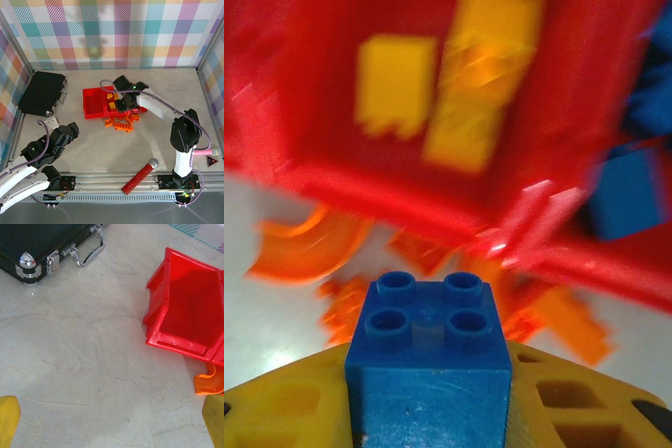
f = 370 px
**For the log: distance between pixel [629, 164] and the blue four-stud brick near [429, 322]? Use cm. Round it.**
15 centimeters

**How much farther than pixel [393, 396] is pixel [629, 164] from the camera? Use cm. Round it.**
12 centimeters

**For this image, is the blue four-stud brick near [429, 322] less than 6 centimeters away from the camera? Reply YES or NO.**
NO

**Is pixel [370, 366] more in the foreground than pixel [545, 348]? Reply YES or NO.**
YES

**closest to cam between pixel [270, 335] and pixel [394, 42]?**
Pixel [394, 42]

